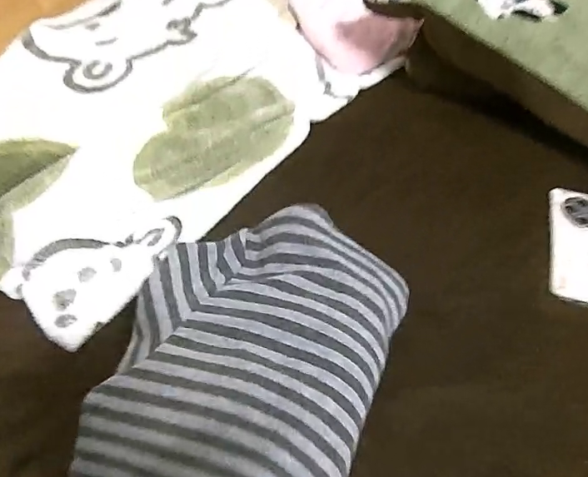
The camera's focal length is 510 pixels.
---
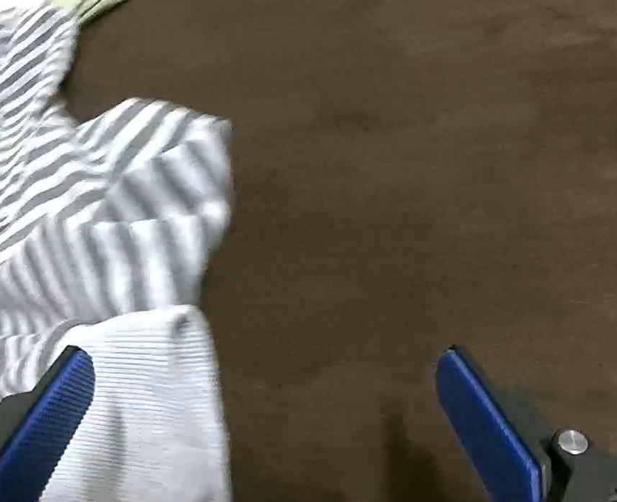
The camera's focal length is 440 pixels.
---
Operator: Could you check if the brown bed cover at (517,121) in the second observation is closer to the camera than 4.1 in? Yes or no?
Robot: No.
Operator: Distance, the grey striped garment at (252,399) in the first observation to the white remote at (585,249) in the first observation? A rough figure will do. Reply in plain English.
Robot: Estimated: 16 in.
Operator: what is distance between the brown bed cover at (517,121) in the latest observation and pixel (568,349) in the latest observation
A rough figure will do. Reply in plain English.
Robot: About 4 in.
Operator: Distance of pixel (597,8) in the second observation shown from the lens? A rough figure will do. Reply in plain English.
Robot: Approximately 7 in.
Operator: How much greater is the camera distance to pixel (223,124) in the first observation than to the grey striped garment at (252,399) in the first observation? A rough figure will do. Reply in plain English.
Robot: The gap is 15 in.
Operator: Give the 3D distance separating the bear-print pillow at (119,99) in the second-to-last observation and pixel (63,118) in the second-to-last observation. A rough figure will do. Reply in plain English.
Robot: It comes to 3 in.
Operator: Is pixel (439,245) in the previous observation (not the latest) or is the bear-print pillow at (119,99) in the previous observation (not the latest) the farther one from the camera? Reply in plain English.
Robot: It would be the bear-print pillow at (119,99) in the previous observation (not the latest).
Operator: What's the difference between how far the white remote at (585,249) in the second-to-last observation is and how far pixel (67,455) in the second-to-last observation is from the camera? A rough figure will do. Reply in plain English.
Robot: My estimate is 3 in.
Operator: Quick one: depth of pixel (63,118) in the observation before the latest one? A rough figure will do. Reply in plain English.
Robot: The camera is 24 in from pixel (63,118) in the observation before the latest one.
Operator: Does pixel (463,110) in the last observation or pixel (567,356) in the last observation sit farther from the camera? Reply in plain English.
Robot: I think pixel (463,110) in the last observation.
